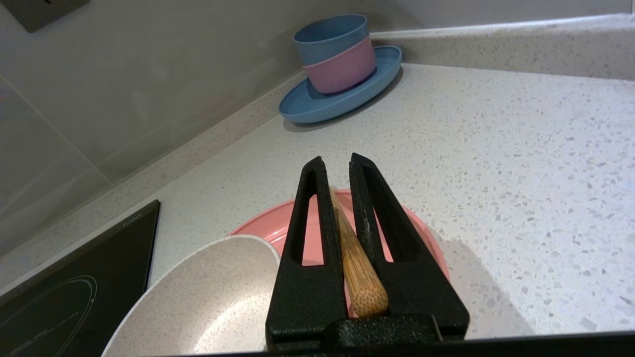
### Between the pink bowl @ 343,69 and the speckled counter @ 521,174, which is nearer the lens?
speckled counter

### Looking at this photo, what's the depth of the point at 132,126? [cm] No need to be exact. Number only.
50

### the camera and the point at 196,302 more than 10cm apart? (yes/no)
Yes

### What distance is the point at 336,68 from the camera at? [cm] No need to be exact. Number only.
42

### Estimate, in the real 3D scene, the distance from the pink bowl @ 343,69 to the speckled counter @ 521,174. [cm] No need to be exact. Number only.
28

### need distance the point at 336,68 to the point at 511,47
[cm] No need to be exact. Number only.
20

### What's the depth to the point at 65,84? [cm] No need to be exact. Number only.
45

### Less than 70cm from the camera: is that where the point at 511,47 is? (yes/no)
Yes

